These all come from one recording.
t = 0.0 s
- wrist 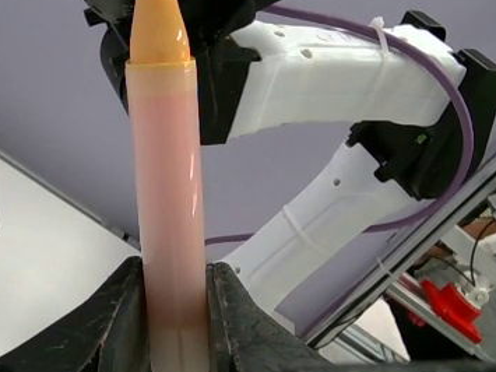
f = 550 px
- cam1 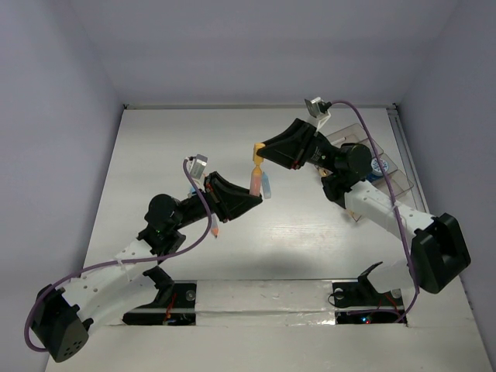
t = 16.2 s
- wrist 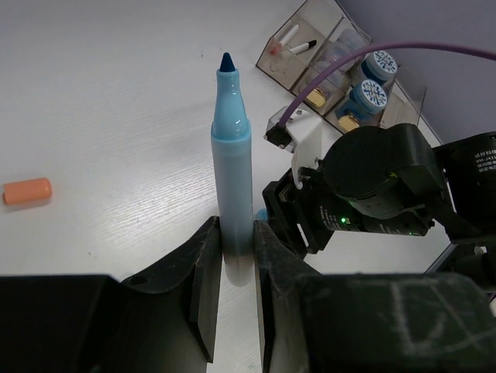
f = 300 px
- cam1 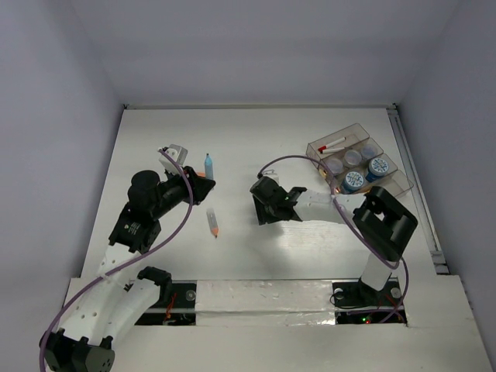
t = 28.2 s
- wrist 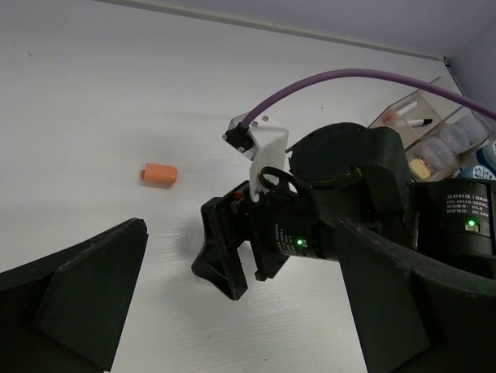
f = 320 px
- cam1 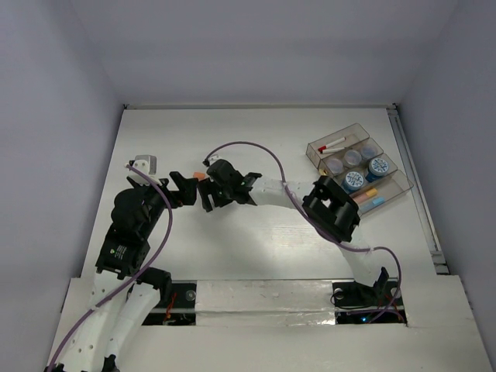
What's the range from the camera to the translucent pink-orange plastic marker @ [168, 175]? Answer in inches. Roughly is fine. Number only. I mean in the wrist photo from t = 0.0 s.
5
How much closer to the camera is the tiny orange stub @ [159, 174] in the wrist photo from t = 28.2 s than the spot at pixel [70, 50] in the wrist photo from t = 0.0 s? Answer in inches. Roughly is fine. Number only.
13
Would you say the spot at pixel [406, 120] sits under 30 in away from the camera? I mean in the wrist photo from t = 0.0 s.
Yes.
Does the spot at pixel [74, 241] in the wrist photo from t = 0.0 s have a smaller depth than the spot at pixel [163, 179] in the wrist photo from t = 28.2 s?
No.
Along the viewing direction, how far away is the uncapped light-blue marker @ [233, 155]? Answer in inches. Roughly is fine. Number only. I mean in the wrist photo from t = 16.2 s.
4
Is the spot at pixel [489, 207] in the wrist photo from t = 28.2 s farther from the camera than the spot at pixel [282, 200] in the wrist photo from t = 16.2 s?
No.
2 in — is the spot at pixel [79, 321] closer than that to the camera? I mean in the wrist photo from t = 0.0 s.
No.
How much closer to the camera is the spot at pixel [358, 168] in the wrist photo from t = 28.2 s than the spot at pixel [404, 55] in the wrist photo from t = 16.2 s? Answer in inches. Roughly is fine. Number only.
22
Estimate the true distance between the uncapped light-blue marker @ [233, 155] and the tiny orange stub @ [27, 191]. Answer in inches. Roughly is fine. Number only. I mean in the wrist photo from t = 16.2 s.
12
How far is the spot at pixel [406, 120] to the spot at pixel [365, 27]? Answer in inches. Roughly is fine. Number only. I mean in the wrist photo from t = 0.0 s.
3
